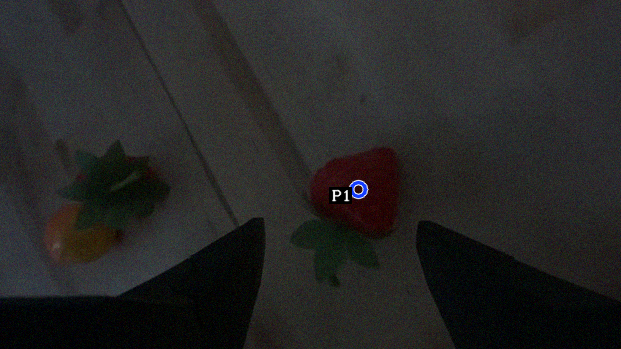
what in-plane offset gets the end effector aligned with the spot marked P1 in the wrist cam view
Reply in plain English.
The sideways and vertical offset from the gripper's axis to the spot marked P1 is 0.2 in right and 0.6 in up.

